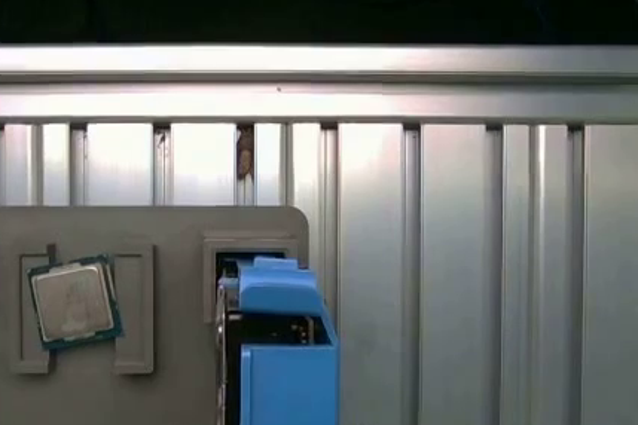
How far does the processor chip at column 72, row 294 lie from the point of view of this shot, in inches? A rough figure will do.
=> Around 10 inches.
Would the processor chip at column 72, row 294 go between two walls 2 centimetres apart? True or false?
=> false
